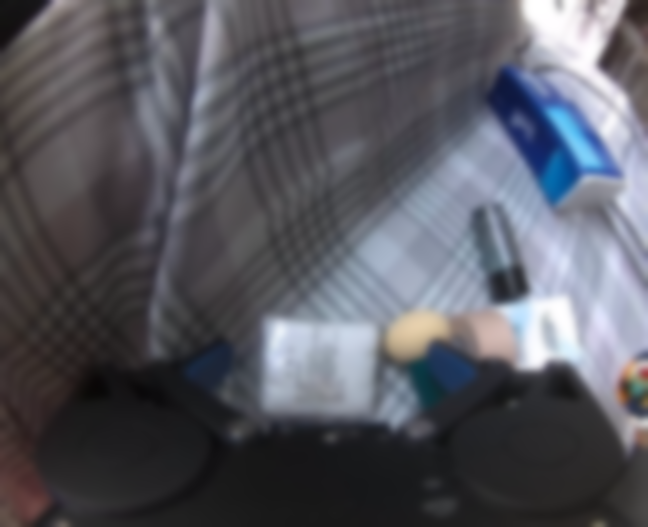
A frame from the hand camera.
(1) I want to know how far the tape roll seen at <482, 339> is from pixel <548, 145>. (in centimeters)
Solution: Approx. 20.2 cm
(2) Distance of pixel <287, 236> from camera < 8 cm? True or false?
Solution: False
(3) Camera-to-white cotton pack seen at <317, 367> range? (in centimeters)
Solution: Approx. 13.9 cm
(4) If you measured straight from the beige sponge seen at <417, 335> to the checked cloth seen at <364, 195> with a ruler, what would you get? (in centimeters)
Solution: Approx. 9.5 cm
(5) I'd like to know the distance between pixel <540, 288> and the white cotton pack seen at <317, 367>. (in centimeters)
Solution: Approx. 17.7 cm
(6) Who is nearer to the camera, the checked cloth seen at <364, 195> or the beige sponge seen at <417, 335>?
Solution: The beige sponge
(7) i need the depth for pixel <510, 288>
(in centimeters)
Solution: Approx. 16.9 cm
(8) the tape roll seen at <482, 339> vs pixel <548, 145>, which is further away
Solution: Pixel <548, 145>
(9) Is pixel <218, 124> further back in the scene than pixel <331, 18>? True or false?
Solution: False
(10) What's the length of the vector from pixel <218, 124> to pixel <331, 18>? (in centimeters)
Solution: Approx. 8.1 cm
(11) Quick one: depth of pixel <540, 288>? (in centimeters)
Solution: Approx. 19.1 cm
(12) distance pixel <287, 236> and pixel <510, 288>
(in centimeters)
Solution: Approx. 14.1 cm
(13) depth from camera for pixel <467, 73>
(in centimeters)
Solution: Approx. 21.4 cm
